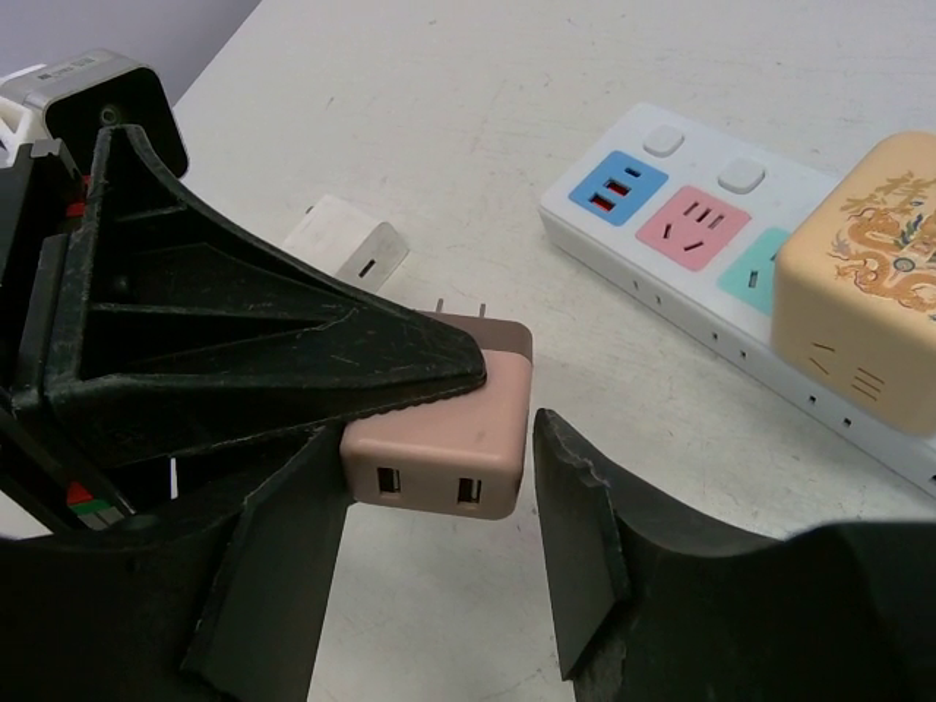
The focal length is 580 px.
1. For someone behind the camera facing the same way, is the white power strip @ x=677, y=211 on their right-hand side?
Yes.
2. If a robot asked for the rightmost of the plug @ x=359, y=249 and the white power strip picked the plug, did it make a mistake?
Yes.
